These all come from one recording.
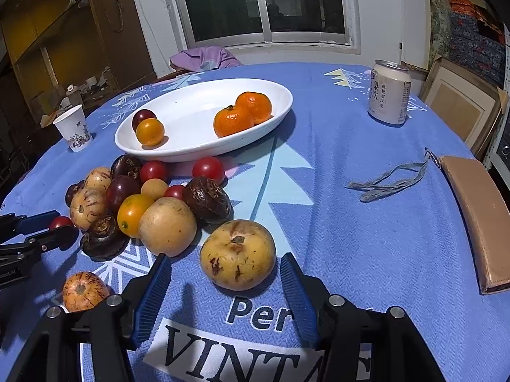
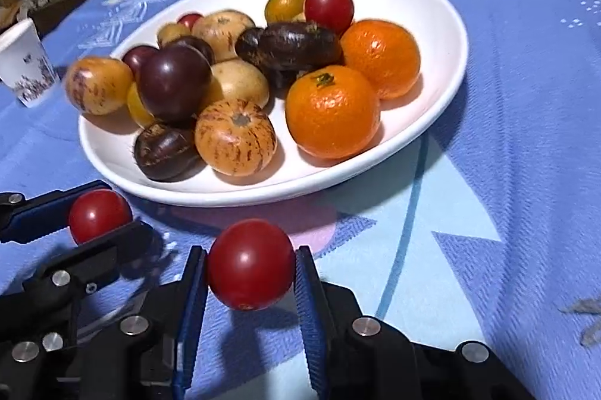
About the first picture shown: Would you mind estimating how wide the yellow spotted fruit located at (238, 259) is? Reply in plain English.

The real-world width of the yellow spotted fruit located at (238, 259) is close to 44 mm.

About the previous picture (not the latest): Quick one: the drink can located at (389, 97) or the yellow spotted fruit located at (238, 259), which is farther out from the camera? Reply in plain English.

Of the yellow spotted fruit located at (238, 259) and the drink can located at (389, 97), the camera is farther from the drink can.

